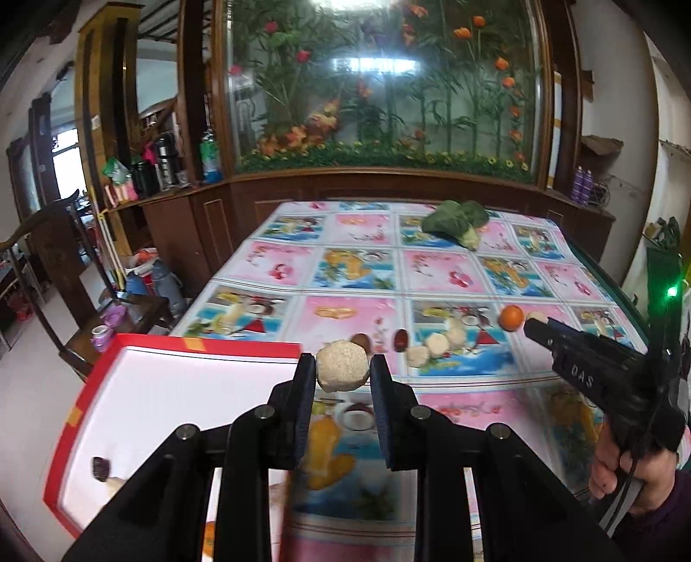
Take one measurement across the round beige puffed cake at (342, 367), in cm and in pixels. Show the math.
Actual size ≈ 2.3 cm
Edges: (340, 340), (344, 390)
Size in pixels = √((344 − 340)² + (390 − 340)²) = 50 px
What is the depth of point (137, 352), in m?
0.262
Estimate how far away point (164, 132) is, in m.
1.216
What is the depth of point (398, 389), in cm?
9.1
